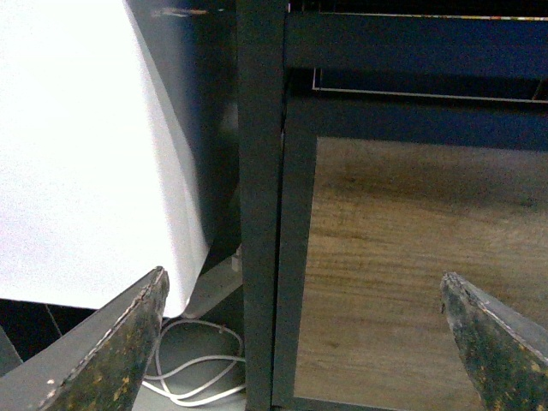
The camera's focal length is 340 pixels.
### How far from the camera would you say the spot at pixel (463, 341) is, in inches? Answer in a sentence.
In camera coordinates, the spot at pixel (463, 341) has a depth of 3.5 in.

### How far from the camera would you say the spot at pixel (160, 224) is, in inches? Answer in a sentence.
In camera coordinates, the spot at pixel (160, 224) has a depth of 11.7 in.

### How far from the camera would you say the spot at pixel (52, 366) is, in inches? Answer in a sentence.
In camera coordinates, the spot at pixel (52, 366) has a depth of 2.4 in.

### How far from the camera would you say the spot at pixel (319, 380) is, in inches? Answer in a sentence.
In camera coordinates, the spot at pixel (319, 380) has a depth of 18.3 in.

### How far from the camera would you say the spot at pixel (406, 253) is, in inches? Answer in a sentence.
In camera coordinates, the spot at pixel (406, 253) has a depth of 13.0 in.

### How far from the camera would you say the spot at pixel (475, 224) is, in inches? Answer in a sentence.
In camera coordinates, the spot at pixel (475, 224) has a depth of 12.1 in.

